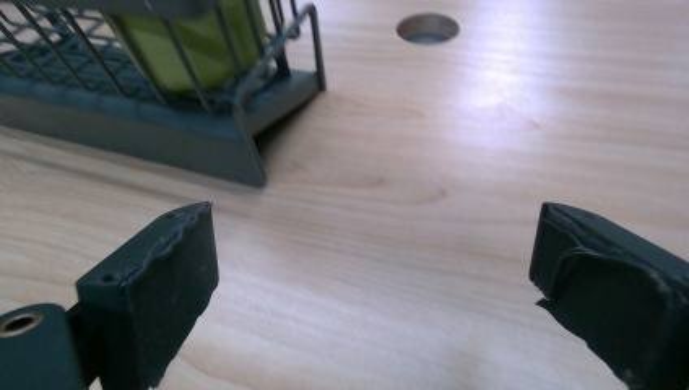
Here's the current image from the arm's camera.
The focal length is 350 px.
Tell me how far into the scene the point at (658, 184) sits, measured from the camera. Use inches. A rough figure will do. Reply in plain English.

Relative to the camera, the point at (658, 184) sits at a depth of 7 inches.

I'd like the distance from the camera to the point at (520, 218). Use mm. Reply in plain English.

The distance from the camera to the point at (520, 218) is 175 millimeters.

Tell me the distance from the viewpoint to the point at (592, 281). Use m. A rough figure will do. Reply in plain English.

The distance from the camera to the point at (592, 281) is 0.07 meters.

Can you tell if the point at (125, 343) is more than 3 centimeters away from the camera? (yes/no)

yes

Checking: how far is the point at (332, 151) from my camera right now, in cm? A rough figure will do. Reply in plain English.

The distance from the camera to the point at (332, 151) is 22 centimeters.

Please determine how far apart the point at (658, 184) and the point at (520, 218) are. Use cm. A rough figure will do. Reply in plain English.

As the crow flies, the point at (658, 184) to the point at (520, 218) is 7 centimeters.

